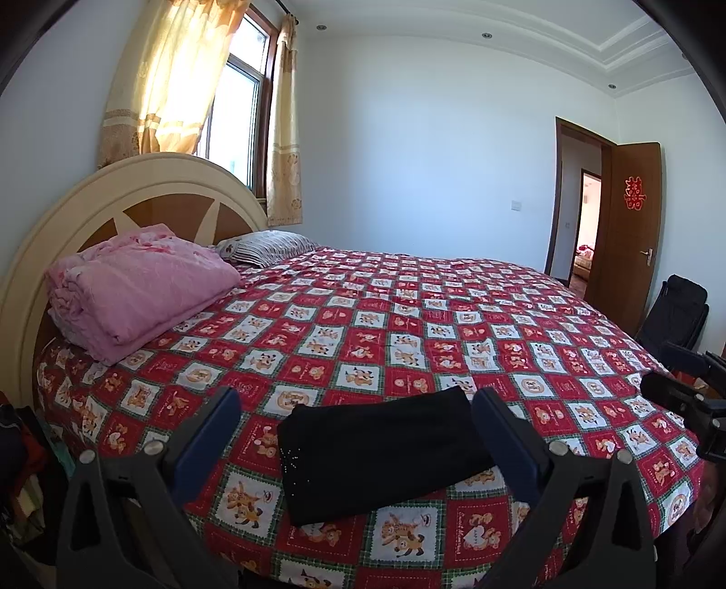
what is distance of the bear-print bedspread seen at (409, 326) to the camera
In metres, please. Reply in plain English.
Along the camera's viewing axis, the bear-print bedspread seen at (409, 326) is 0.71 m out.
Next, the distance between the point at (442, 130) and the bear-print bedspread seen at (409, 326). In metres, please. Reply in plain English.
Measured point to point, the point at (442, 130) and the bear-print bedspread seen at (409, 326) are 2.19 m apart.
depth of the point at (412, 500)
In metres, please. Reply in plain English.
The range from the camera to the point at (412, 500) is 0.27 m.
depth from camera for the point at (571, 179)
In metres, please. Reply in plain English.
The range from the camera to the point at (571, 179) is 3.06 m.
